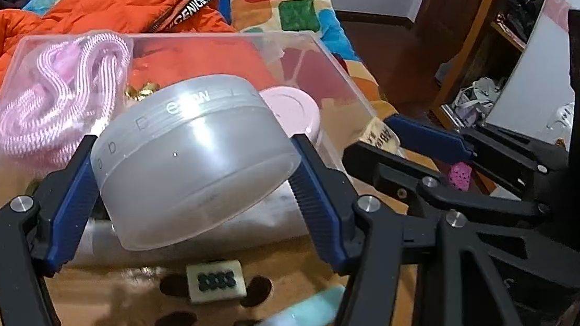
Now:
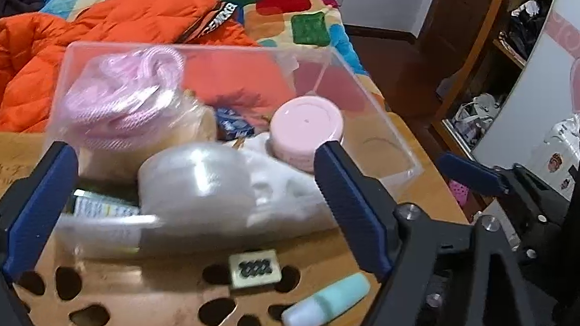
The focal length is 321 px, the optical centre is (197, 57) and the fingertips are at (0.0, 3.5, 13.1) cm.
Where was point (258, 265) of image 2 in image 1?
[219, 278]
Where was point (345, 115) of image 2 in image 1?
[324, 104]
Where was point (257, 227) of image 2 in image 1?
[219, 235]
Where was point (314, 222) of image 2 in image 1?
[285, 229]
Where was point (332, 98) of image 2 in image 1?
[309, 87]
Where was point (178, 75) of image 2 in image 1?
[124, 63]
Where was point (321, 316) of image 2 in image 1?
out of view
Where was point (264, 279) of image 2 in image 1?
[226, 293]
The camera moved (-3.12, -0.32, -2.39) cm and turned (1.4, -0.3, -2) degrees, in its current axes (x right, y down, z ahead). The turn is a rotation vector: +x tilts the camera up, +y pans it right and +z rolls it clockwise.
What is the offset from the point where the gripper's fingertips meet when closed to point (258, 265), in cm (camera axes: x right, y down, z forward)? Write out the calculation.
Match in image 1: (219, 278)
Lens distortion: too large to triangulate
Depth by eye ≈ 17.9 cm
Right of the camera ≈ 4.1 cm
Down from the camera ≈ 13.9 cm
Offset = (right, down, depth) - fingertips = (4.1, 13.9, 17.9) - (0.0, 3.5, 13.1) = (4.1, 10.4, 4.8) cm
Would the fingertips close on that exact spot? no
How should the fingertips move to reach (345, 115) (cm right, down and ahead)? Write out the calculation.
Match in image 1: (324, 104)
Lens distortion: too large to triangulate
Depth by eye ≈ 28.0 cm
Right of the camera ≈ 14.1 cm
Down from the camera ≈ 5.6 cm
Offset = (right, down, depth) - fingertips = (14.1, 5.6, 28.0) - (0.0, 3.5, 13.1) = (14.1, 2.1, 14.9) cm
Would the fingertips close on that exact spot? no
